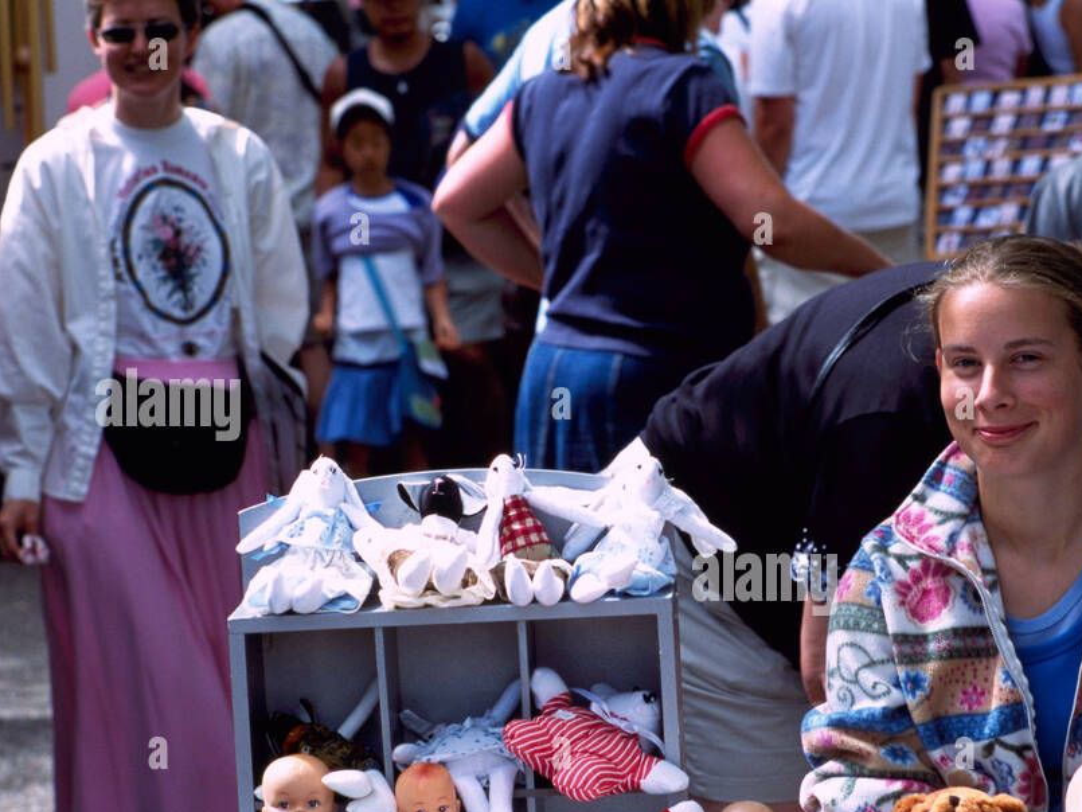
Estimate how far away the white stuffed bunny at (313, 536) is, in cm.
254.1
